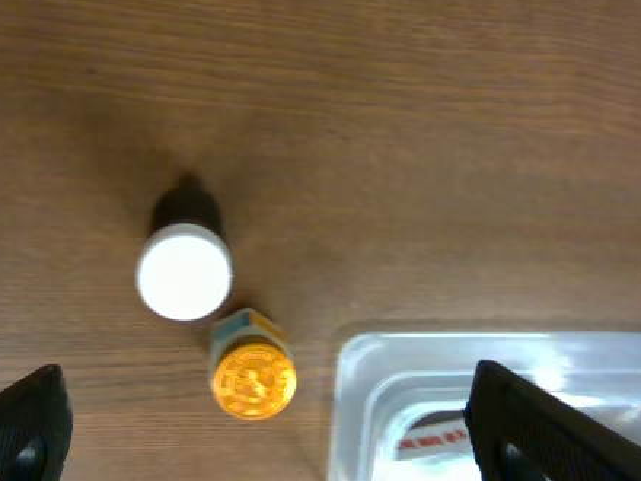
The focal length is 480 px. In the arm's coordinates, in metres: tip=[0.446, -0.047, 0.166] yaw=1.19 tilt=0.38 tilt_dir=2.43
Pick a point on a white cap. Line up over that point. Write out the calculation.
White cap: at (182, 270)
Where the gripper would land: (231, 251)
Offset right in the image ≈ -0.021 m
Offset up in the image ≈ 0.011 m (as if seen from straight overhead; perspective puts the point's pixel below the landing spot)
Image right, in the arm's axes = (cos(yaw), sin(yaw)) = (cos(1.19), sin(1.19)) = (0.372, 0.928)
Image up, in the arm's axes = (-sin(yaw), cos(yaw)) = (-0.928, 0.372)
Move = offset right · image right + offset up · image up = -0.021 · (0.372, 0.928) + 0.011 · (-0.928, 0.372) = (-0.018, -0.015) m
Target = tip + move = (0.446, -0.047) + (-0.018, -0.015) = (0.428, -0.062) m
Distance to move = √((-0.018)² + (-0.015)²) = 0.023 m
Lined up before the move (within 0.02 m)? 0.023 ≥ 0.02, so no
